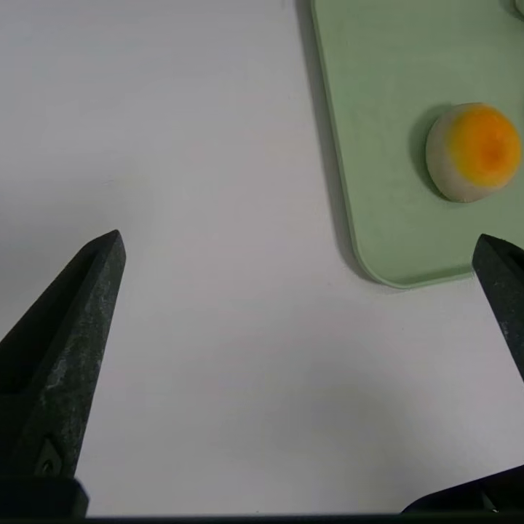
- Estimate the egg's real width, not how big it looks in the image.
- 62 millimetres.
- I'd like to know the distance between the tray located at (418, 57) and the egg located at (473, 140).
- 78 millimetres.
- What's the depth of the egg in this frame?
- 299 millimetres.
